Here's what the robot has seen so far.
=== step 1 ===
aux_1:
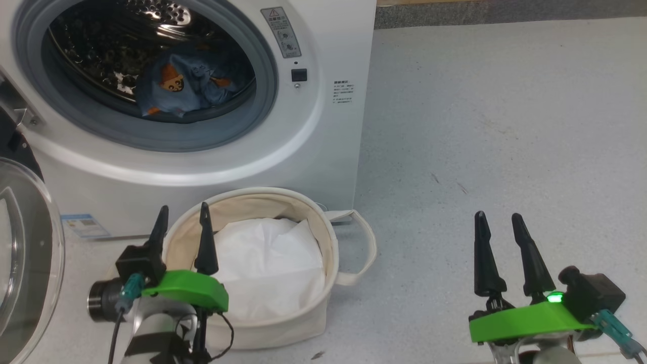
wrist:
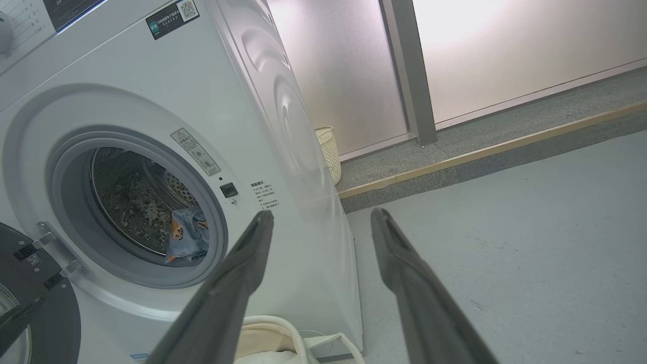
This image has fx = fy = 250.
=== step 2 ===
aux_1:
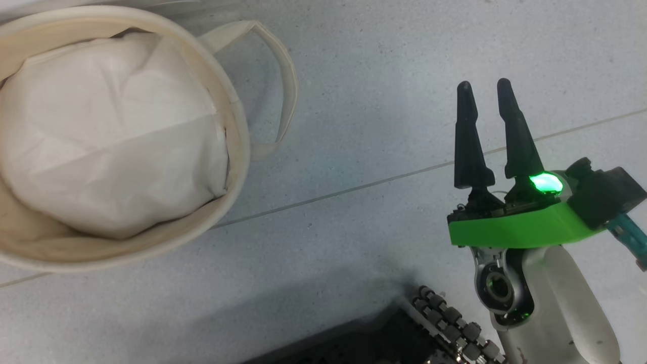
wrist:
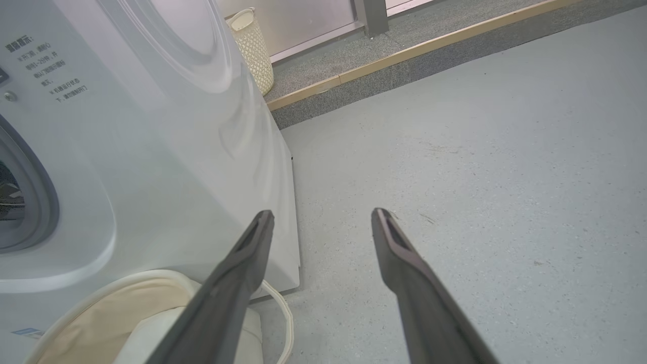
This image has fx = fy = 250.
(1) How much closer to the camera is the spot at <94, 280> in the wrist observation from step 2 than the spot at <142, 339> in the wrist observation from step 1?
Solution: 21.6 cm
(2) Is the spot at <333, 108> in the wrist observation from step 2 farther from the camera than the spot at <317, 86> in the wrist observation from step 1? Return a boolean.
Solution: False
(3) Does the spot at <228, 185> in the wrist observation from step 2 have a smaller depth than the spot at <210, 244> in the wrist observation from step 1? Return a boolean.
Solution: True
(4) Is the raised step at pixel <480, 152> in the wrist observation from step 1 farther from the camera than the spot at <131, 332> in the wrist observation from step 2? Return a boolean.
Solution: True
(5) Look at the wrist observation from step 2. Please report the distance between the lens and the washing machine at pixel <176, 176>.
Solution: About 25.3 cm
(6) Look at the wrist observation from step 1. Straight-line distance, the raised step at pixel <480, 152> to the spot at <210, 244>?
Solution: About 100.4 cm
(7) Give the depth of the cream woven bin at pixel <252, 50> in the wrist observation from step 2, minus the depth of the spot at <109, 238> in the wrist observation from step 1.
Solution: 26.7 cm
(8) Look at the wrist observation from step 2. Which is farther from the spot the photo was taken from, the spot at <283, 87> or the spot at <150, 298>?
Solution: The spot at <283, 87>
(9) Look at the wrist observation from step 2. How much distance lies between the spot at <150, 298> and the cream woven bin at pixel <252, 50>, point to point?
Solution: About 72.7 cm
